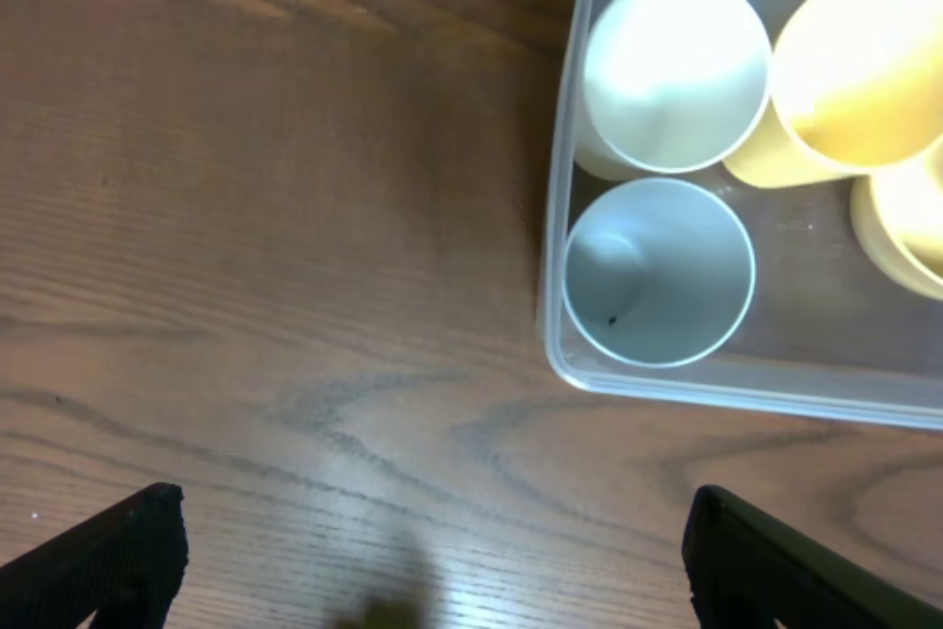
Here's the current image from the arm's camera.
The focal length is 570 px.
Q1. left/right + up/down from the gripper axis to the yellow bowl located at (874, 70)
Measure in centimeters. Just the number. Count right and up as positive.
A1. (19.5, 6.0)

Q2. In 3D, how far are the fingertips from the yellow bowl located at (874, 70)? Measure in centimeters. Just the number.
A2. 28.3

